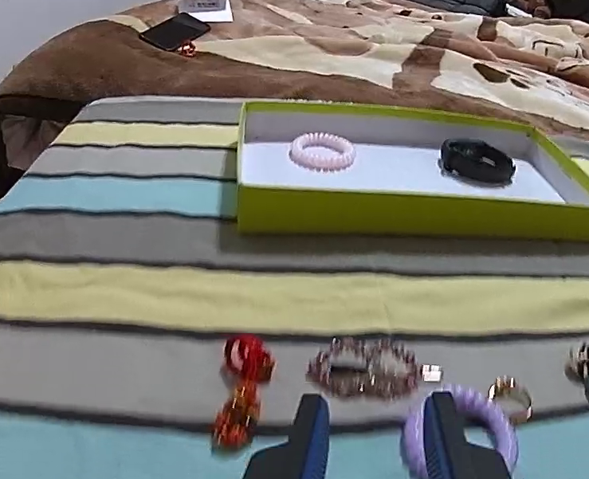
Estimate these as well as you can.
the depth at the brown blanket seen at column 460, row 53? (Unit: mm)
943
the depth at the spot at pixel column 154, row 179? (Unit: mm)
351
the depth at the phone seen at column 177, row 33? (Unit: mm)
883
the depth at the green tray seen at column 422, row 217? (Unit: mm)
302
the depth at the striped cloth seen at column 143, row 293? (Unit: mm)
252
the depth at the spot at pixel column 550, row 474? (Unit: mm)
172
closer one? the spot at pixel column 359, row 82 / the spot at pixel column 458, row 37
spot at pixel column 359, row 82
